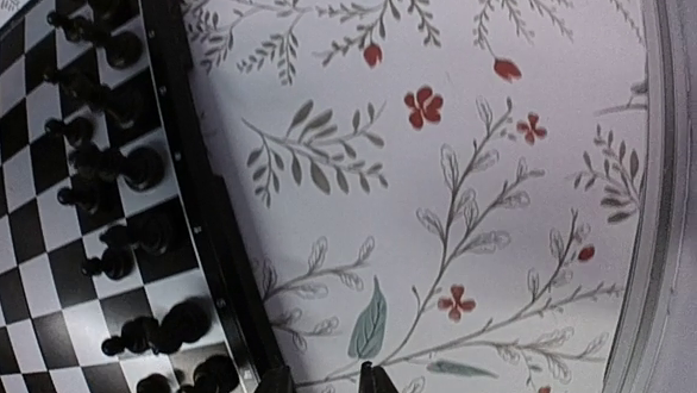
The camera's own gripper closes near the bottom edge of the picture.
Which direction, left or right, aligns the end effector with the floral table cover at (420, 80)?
Confirmed: right.
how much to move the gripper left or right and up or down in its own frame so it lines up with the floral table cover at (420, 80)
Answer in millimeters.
It's 41mm right and 55mm up.
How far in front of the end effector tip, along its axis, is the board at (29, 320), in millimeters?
68mm.
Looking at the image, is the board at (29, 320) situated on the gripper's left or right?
Should be left.
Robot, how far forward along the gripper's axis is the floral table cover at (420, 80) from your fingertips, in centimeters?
9.8cm along the approach axis.
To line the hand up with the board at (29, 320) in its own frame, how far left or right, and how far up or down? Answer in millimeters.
The gripper should go 168mm left and 66mm down.
